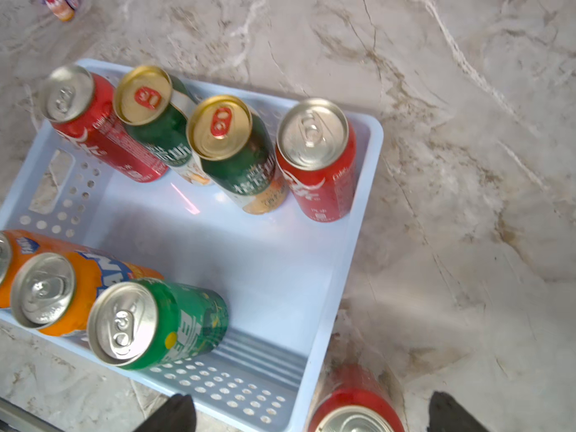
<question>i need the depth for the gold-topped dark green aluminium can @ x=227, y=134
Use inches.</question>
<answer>8.7 in.</answer>
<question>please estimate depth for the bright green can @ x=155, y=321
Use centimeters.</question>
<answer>19.6 cm.</answer>
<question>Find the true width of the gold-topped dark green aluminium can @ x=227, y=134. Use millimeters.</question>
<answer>59 mm.</answer>
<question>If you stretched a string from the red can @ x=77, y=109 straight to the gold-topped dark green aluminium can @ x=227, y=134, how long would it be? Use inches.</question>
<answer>5.8 in.</answer>
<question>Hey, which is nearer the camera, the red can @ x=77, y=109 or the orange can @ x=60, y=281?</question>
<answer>The orange can.</answer>
